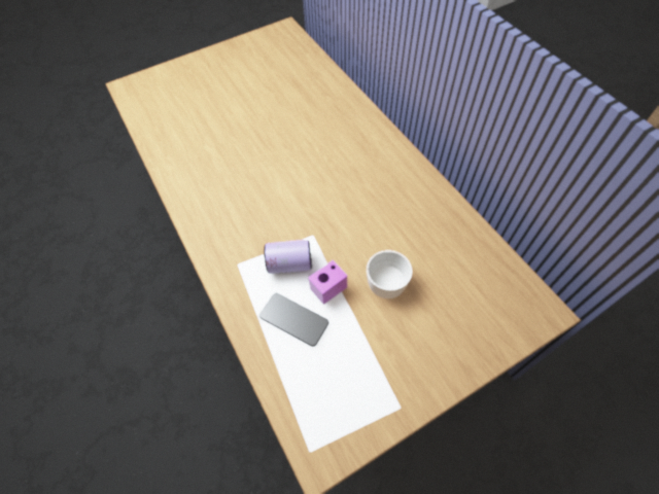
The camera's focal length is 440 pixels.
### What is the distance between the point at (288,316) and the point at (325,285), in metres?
0.11

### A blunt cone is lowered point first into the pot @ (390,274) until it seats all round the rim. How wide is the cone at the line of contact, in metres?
0.10

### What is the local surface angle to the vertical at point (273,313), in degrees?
90

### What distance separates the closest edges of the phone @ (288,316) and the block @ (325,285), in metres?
0.03

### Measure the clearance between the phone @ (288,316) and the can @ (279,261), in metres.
0.05

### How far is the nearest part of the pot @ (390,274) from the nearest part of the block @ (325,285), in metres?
0.05

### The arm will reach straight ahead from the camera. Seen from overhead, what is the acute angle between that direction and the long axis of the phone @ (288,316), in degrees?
58

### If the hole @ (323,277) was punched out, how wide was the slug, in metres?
0.03

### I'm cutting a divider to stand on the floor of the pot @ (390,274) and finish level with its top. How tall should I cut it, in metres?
0.06

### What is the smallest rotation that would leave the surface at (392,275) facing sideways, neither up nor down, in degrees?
89

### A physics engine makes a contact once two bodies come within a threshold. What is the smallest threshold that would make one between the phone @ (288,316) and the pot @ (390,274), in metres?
0.12

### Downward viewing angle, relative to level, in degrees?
59

